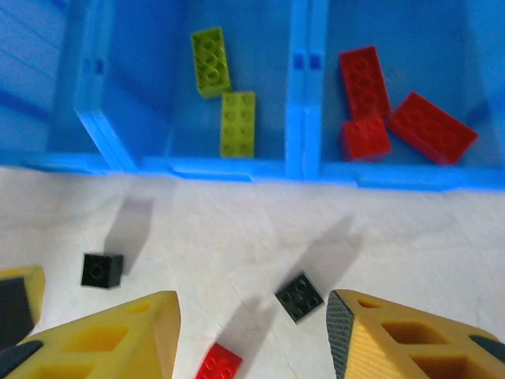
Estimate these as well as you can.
<question>When shrinking the frame from the right edge only, which survives the crop longest, the red lego at (x=423, y=125) or the lime green lego at (x=209, y=53)?</question>
<answer>the lime green lego</answer>
<question>Turn the picture a quarter turn clockwise: would the lime green lego at (x=209, y=53) be above or below the red lego at (x=423, y=125)?</question>
<answer>above</answer>
<question>Would a robot be mistaken if it reported that the square lego at (x=102, y=270) appears left of the glossy lime green studded brick at (x=239, y=104) in the camera image?</question>
<answer>no</answer>
<question>Which word wrongly describes where the glossy lime green studded brick at (x=239, y=104) is relative to the square lego at (x=102, y=270), right or left?</question>
<answer>left</answer>
